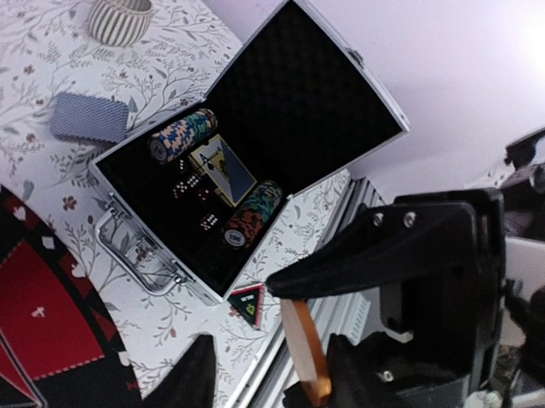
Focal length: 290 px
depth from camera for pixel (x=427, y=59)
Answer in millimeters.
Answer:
521 mm.
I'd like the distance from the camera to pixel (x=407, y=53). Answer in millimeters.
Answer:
533 mm.
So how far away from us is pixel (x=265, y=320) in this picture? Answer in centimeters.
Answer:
35.5 cm.
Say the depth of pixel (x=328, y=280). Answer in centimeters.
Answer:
9.2 cm.
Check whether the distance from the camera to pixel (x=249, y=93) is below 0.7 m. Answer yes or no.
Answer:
Yes.
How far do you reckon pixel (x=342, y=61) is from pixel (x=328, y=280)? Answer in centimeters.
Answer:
28.3 cm.
